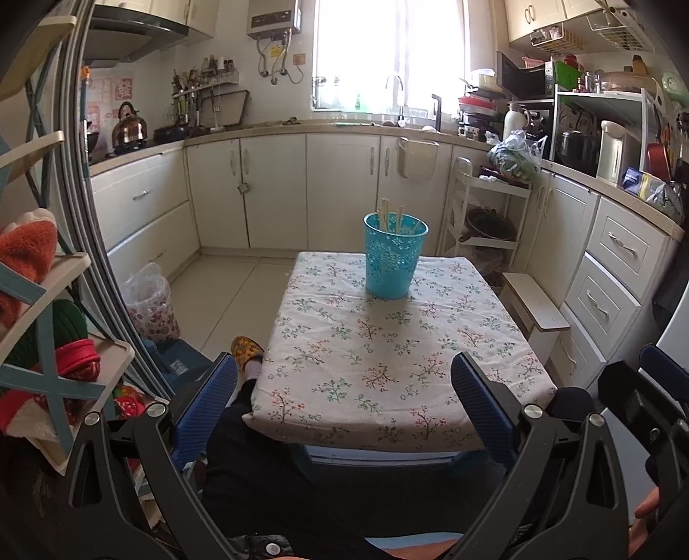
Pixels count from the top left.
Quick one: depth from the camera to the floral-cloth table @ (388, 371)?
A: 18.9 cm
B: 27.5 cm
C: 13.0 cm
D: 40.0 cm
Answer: D
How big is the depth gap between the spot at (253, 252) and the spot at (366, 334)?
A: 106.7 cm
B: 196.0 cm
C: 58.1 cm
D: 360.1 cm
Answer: A
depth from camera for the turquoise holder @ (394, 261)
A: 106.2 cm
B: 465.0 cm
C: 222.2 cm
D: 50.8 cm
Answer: D
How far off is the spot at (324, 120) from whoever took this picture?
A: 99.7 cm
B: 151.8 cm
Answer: B
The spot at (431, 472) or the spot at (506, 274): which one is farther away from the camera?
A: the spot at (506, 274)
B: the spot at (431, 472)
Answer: A
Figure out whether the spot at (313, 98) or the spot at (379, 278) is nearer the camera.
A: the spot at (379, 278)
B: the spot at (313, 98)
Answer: A
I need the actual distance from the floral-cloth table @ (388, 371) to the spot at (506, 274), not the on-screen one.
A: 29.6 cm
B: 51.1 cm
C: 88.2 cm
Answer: C
